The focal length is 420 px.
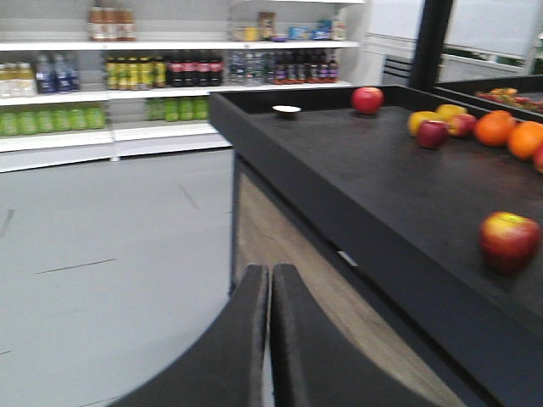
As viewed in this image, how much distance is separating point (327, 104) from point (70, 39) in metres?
2.168

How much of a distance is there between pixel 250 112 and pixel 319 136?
11.19 inches

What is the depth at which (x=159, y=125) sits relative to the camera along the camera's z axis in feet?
10.060

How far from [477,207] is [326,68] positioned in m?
2.674

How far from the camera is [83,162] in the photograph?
9.114 ft

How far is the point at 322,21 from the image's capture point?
3.437 metres

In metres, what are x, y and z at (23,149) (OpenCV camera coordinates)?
(-1.485, -0.255, 2.567)

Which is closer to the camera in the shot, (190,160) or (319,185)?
(319,185)

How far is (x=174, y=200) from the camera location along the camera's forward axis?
2.318 meters

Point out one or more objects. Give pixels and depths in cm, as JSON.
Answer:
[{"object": "pile apple", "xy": [433, 132], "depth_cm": 106.3}]

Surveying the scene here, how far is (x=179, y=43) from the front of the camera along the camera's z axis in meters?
2.830

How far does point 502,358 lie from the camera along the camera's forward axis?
0.421 metres

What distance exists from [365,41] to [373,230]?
9.635 ft

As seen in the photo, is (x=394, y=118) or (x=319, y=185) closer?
(x=319, y=185)

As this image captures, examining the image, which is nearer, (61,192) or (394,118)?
(394,118)

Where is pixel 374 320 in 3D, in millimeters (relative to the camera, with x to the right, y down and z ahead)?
(183, 225, 732)

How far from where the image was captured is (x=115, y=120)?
3.106 meters

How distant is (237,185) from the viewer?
1364 mm
